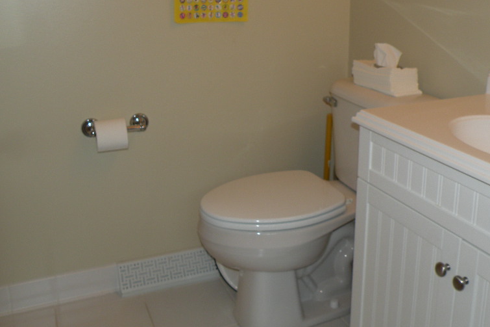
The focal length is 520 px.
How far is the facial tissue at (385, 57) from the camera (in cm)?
182.0
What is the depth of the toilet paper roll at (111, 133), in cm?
181.6
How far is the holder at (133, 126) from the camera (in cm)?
184.3
